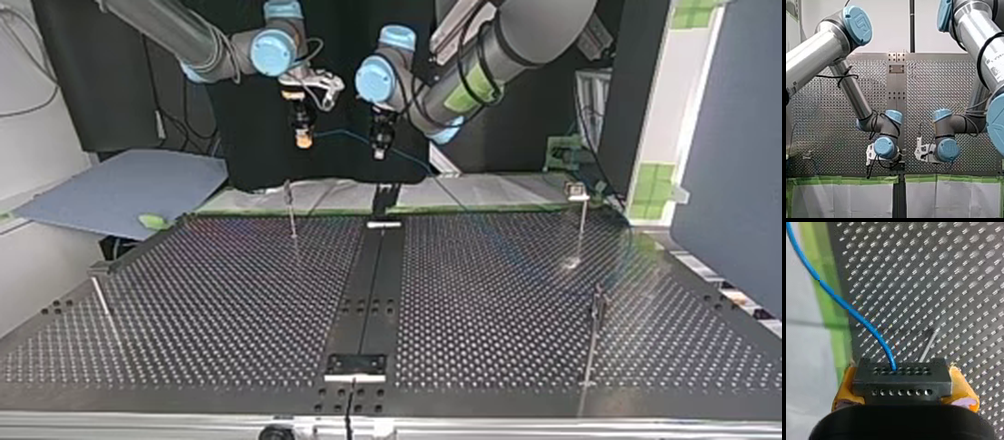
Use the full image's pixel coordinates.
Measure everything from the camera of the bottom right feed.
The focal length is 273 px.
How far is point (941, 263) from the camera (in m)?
0.378
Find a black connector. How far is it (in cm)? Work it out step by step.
Pixel: (901, 376)
Opposite edges: (853, 381), (950, 381)
Apparent span = 950 - 853 = 97 px
True span ≈ 3.9 cm
Distance = focal length · true span / apparent span = 273 · 3.9 / 97 = 11.0 cm
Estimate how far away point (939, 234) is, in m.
0.362
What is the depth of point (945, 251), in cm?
37.0
